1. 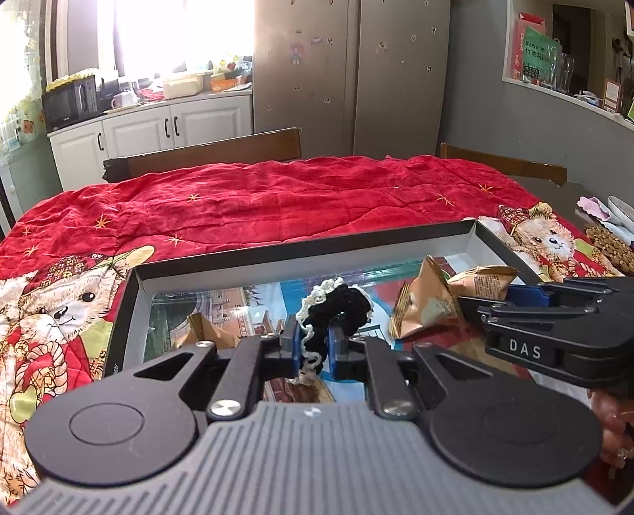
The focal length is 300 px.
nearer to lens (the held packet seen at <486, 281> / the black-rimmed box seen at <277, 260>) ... held packet
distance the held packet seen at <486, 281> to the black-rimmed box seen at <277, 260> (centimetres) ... 16
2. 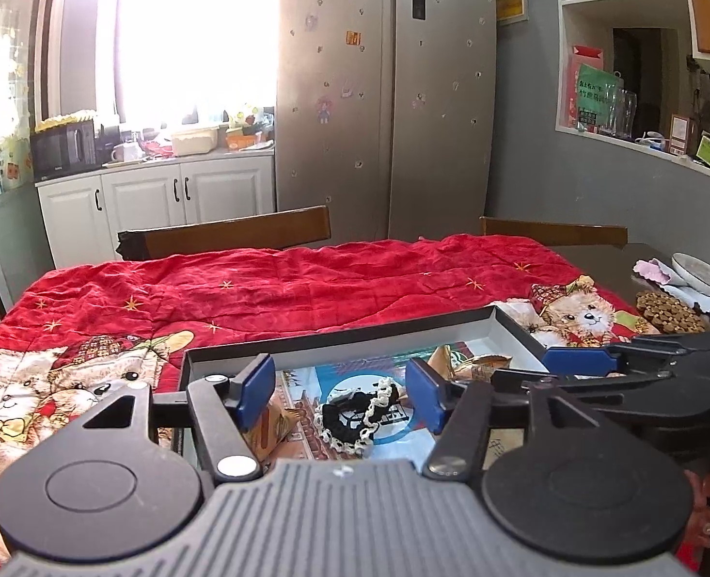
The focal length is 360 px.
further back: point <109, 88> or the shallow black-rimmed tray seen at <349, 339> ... point <109, 88>
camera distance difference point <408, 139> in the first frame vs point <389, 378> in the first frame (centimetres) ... 125
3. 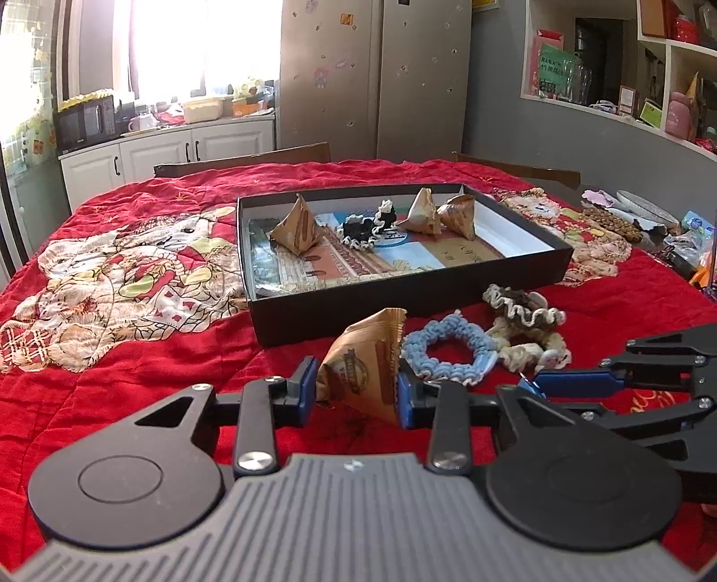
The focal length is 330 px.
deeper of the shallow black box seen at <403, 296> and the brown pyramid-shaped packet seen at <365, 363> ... shallow black box
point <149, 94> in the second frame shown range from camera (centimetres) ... 168
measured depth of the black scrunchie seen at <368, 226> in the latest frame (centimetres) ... 35
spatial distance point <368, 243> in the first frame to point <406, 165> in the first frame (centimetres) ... 30
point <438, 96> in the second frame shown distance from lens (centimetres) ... 128
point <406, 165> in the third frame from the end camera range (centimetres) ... 48
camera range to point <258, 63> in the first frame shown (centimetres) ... 102
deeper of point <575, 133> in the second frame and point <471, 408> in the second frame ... point <575, 133> in the second frame
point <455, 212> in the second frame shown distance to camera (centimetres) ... 152
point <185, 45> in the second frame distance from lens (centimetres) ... 159
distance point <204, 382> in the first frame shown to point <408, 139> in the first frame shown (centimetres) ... 147
